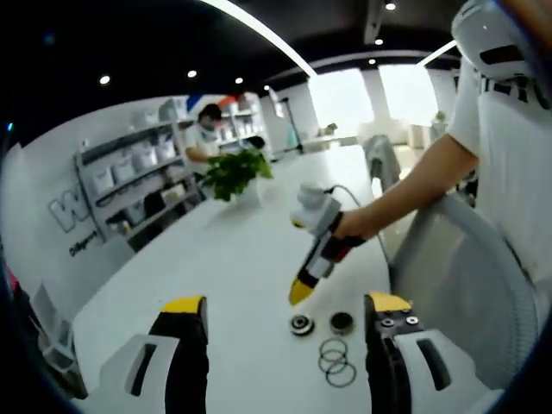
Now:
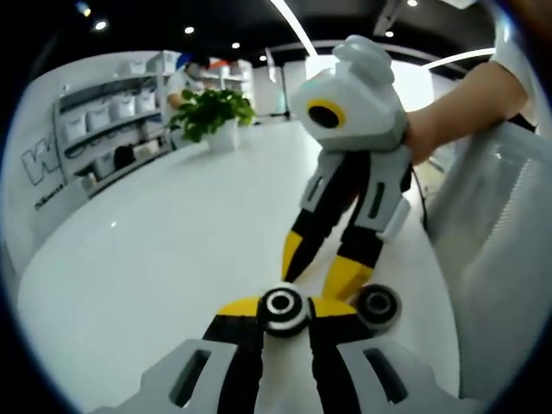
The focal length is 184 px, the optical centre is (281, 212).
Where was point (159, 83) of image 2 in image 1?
[175, 129]
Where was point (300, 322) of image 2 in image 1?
[308, 329]
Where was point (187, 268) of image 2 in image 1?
[251, 309]
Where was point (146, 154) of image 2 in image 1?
[174, 199]
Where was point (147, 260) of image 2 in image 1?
[223, 306]
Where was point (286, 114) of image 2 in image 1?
[299, 147]
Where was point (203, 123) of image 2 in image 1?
[231, 186]
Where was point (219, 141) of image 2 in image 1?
[245, 196]
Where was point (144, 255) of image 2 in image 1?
[220, 303]
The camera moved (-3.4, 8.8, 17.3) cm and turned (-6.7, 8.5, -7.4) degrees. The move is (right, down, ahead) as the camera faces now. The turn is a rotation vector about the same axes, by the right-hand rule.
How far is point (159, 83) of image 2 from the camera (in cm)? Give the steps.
In image 1: (175, 129)
Lens distortion: too large to triangulate
Estimated depth ≈ 145.4 cm
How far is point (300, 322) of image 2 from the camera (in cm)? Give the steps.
In image 1: (308, 329)
Lens distortion: too large to triangulate
Estimated depth ≈ 10.8 cm
